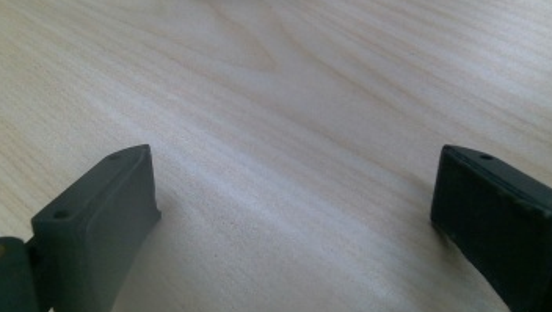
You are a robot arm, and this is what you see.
Q1. Where along the depth axis is pixel <124, 7>, counting from the camera?
A1. 7.3 inches.

Q2. Say how far pixel <436, 16> is from pixel <548, 16>.
A2. 2.2 inches.

Q3. Checking: how far is pixel <436, 16> from my camera right now?
A3. 7.0 inches.

